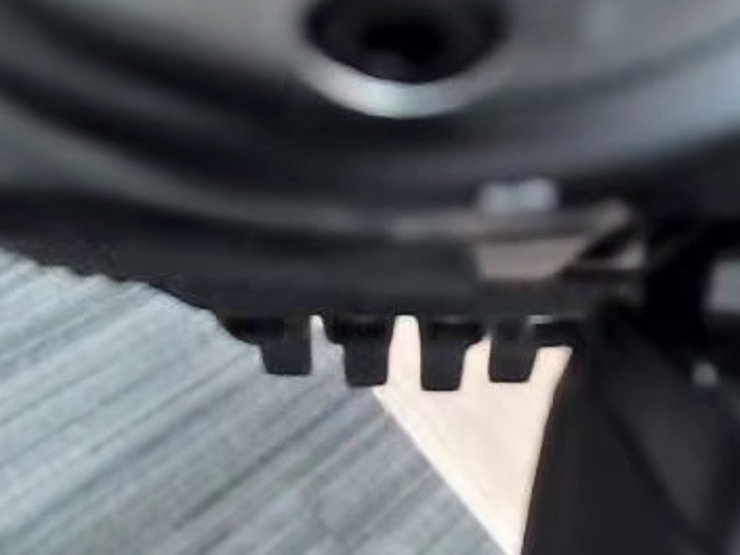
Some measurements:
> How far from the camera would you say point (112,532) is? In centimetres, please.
I'd say 50.7 centimeters.
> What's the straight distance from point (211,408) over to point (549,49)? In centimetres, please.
That's roughly 57.0 centimeters.
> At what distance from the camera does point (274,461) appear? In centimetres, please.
Somewhere near 56.4 centimeters.
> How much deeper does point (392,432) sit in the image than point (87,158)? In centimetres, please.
55.1 centimeters farther.
